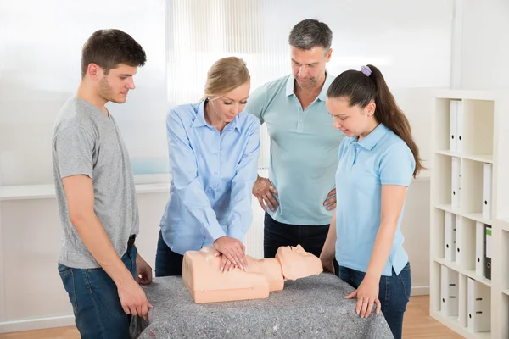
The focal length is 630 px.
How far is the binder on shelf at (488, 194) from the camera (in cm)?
318.5
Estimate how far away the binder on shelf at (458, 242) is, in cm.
346.9
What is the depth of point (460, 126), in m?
3.398
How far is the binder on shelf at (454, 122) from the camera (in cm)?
345.1
